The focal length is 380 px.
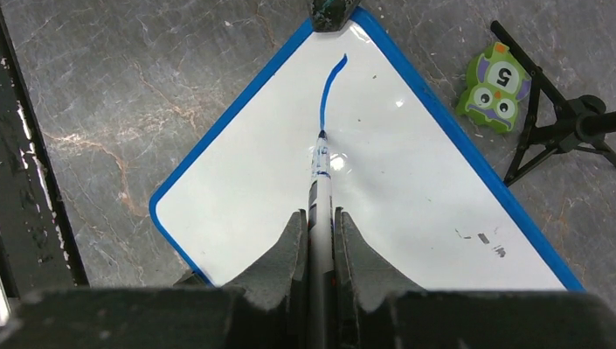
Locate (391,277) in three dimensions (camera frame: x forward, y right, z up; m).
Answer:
(0.082, 0.018, -0.023)

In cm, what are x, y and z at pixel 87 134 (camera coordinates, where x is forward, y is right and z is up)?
(30.1, -17.0, 3.1)

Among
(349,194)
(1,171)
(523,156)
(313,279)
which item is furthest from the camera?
(523,156)

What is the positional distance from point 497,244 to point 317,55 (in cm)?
12.1

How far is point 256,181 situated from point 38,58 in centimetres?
21.8

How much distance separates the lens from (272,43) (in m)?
0.317

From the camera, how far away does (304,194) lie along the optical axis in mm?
208

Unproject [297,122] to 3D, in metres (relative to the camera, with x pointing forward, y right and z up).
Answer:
(0.193, -0.005, 0.026)

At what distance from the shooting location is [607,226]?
0.344m

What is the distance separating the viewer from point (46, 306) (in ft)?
0.112

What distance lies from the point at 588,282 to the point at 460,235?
26.2 centimetres

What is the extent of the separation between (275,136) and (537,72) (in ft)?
0.773

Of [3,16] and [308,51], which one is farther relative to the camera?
[3,16]

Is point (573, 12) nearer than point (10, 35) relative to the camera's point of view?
No

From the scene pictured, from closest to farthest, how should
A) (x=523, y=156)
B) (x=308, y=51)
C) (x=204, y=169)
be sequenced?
(x=308, y=51) < (x=204, y=169) < (x=523, y=156)

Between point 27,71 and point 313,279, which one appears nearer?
point 313,279

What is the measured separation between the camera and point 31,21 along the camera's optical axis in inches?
11.80

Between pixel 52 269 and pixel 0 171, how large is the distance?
0.083 metres

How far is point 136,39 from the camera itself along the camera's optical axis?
1.007 feet

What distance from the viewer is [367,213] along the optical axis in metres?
0.197

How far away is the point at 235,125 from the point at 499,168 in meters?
0.248

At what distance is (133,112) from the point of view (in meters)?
0.305

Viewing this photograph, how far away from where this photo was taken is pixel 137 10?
0.307m
